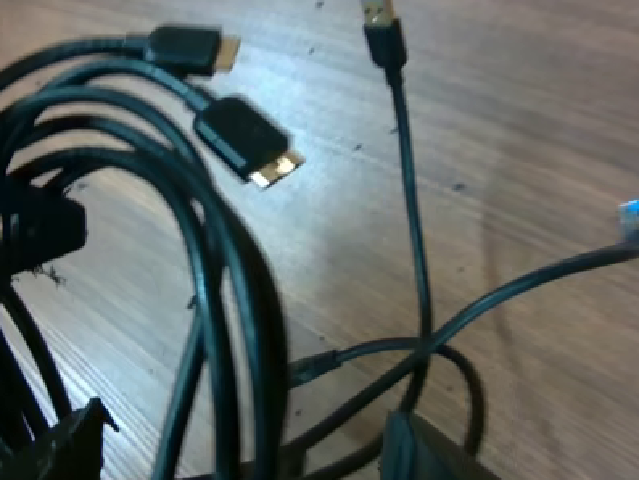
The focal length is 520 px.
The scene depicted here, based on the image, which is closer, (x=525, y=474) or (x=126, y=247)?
(x=525, y=474)

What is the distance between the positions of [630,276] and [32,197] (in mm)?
266

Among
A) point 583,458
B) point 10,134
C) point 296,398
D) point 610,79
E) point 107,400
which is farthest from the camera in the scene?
point 107,400

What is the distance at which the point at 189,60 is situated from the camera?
15.0 cm

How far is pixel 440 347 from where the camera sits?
29.4 cm

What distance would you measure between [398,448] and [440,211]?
225 mm

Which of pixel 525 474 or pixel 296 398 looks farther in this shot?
pixel 296 398

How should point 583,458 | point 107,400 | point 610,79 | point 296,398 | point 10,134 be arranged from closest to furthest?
point 10,134
point 583,458
point 610,79
point 296,398
point 107,400

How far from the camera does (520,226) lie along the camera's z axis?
0.290m

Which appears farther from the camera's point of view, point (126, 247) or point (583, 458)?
point (126, 247)

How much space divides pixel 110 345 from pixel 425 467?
0.344 m

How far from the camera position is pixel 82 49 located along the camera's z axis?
16.1 cm

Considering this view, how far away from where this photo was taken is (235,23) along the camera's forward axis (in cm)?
37.4

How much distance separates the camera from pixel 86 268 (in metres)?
0.392

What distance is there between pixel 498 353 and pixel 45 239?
228mm

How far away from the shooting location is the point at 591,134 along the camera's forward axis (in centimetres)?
28.5

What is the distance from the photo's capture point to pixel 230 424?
0.114m

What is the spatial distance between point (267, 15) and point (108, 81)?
0.473ft

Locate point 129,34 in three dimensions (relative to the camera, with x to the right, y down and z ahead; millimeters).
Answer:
(-159, -172, 418)

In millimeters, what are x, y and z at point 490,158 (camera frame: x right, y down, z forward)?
(92, -44, 300)

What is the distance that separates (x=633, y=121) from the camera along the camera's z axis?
28.0cm

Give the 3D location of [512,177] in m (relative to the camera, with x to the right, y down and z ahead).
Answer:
(0.102, -0.033, 0.295)

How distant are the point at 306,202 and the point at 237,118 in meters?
0.203
